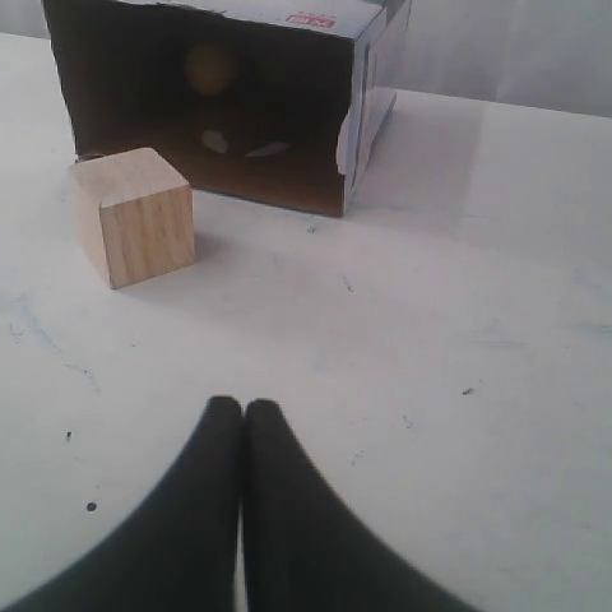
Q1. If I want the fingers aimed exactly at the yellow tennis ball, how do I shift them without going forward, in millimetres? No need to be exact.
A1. left: 17 millimetres / up: 57 millimetres

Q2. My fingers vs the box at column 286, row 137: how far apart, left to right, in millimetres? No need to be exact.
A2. right: 35 millimetres

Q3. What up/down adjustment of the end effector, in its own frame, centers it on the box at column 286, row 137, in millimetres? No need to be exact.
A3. up: 10 millimetres

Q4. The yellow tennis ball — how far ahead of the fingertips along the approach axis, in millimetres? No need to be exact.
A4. 365 millimetres

